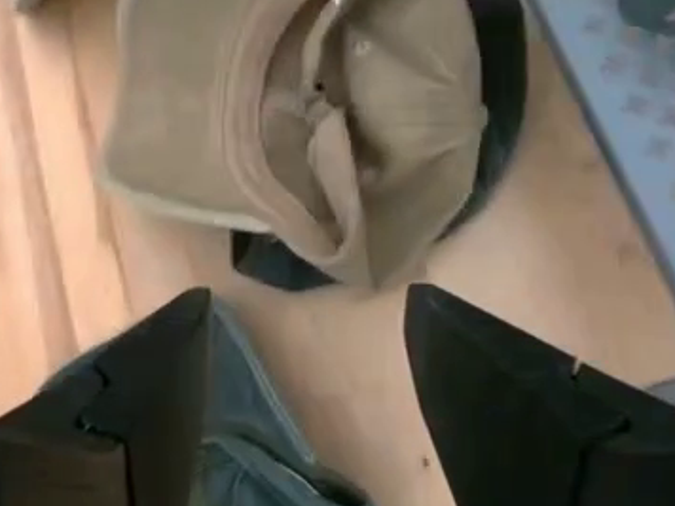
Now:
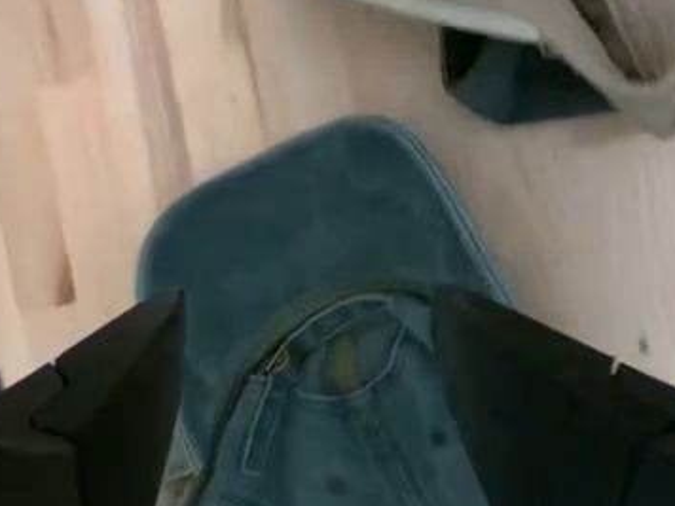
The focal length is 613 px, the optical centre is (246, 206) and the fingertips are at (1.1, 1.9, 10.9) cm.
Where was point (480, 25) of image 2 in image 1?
[242, 225]
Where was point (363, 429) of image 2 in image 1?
out of view
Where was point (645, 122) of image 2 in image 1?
[357, 282]
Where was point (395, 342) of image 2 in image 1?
[235, 480]
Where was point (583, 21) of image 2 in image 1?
[311, 217]
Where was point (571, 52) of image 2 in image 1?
[290, 237]
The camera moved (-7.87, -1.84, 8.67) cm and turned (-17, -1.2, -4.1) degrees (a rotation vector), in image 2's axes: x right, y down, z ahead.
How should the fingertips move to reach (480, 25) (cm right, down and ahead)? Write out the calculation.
Same point in image 1: (242, 225)
Lens distortion: small
Without the rotation = (242, 225) rotated by (17, 1.2, 4.1) degrees = (260, 39)
Parallax in x = 260 - 480 = -220 px
Pixels from centre = 260 - 246 = 14 px
Depth = (focal length × move right - pixels from centre × move ahead) / parallax = (613 × (-7.87) - 14 × 8.67) / (-220) = (-4824.31 - 121.38) / (-220) = -4945.69 / (-220) = 22.5 cm
Right of the camera = (x - centre x) × depth / focal length = (480 - 246) × 22.5 / 613 = 8.6 cm
Down from the camera = (y - centre y) × depth / focal length = (25 - 206) × 22.5 / 613 = -6.6 cm
Offset = (right, down, depth) - fingertips = (8.6, -6.6, 22.5) - (1.1, 1.9, 10.9) = (7.5, -8.5, 11.6) cm
Between the fingers? no
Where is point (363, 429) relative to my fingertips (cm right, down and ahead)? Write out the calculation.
Same point in image 1: out of view, so can't triangulate
Estimated depth ≈ 31.0 cm
Right of the camera = (x - centre x) × depth / focal length = (363 - 246) × 31.0 / 613 = 5.9 cm
Down from the camera = (y - centre y) × depth / focal length = (429 - 206) × 31.0 / 613 = 11.3 cm
Offset = (right, down, depth) - fingertips = (5.9, 11.3, 31.0) - (1.1, 1.9, 10.9) = (4.8, 9.4, 20.1) cm
Between the fingers? no
